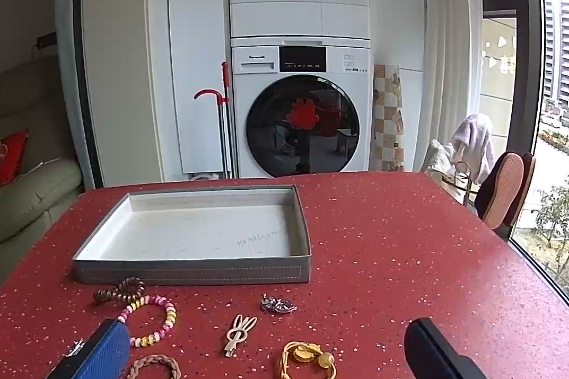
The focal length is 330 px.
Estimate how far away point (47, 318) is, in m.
0.315
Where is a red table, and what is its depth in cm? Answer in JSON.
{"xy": [407, 270], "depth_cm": 37.6}
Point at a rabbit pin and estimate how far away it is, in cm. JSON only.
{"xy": [237, 334], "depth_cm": 29.8}
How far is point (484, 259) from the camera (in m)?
0.379
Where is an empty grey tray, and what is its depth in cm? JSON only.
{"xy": [190, 274], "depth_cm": 36.1}
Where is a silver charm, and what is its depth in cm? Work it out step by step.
Location: (279, 305)
Edges: (260, 302), (294, 310)
Apparent size = sqrt((294 - 260)^2 + (310 - 302)^2) = 35 px
Real size ≈ 3.6 cm
Depth = focal length * real size / apparent size = 330 * 3.6 / 35 = 33.9 cm
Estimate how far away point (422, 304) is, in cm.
32.1
